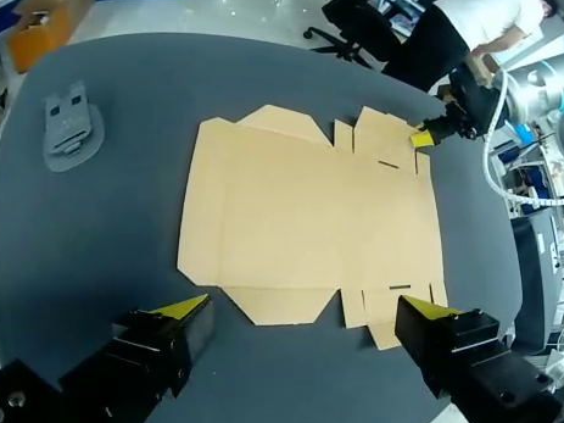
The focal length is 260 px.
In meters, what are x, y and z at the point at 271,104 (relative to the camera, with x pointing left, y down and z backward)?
(0.017, -0.148, -0.333)

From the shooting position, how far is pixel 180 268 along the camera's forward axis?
0.231m

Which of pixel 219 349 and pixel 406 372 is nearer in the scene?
pixel 219 349

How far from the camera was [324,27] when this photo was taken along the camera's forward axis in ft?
5.781

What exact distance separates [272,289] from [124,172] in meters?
0.200

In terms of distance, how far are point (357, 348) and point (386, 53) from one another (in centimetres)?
168.2

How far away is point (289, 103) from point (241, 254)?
8.79 inches

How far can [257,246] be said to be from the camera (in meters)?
0.268

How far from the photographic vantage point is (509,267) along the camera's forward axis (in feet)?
1.721

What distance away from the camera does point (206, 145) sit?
27.9 centimetres

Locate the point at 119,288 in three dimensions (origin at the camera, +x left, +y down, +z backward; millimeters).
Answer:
(156, 72, -201)

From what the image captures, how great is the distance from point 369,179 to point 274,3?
213.8 cm

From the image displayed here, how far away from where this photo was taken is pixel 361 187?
350 millimetres

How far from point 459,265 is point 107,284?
0.551m

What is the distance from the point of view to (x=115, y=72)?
9.97 inches

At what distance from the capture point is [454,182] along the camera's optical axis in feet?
1.567

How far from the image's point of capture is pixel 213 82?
0.308 meters

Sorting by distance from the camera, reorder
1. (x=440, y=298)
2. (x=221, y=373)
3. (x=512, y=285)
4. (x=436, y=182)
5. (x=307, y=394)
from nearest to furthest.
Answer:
(x=221, y=373) < (x=307, y=394) < (x=440, y=298) < (x=436, y=182) < (x=512, y=285)

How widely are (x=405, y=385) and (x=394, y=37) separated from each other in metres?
1.784

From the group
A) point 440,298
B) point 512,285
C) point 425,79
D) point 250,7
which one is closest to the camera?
point 440,298

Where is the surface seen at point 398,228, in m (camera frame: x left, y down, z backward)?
(-0.175, 0.026, -0.358)

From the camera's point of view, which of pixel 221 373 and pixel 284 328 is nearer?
pixel 221 373

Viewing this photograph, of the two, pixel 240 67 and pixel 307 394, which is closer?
pixel 307 394
